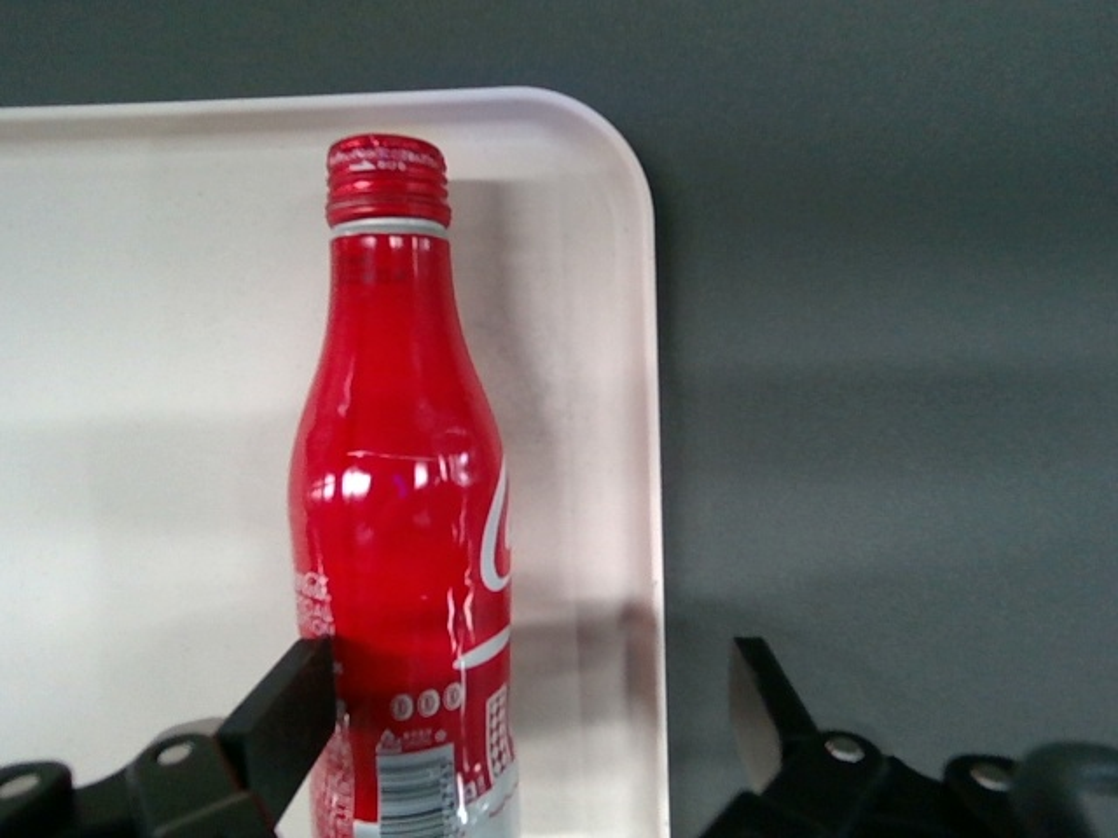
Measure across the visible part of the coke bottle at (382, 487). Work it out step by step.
Real size ~ 4.7 cm
Edges: (290, 490), (507, 484)
Size in pixels = sqrt((507 - 290)**2 + (490 - 484)**2) = 217 px
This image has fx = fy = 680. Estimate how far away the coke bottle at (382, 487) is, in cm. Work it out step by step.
Depth = focal length * real size / size in pixels = 680 * 4.7 / 217 = 14.7 cm
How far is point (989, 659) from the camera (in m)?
0.205
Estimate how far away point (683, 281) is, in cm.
19.5
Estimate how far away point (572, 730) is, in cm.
20.2
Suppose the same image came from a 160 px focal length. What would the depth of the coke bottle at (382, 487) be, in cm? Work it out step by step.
Depth = focal length * real size / size in pixels = 160 * 4.7 / 217 = 3.5 cm
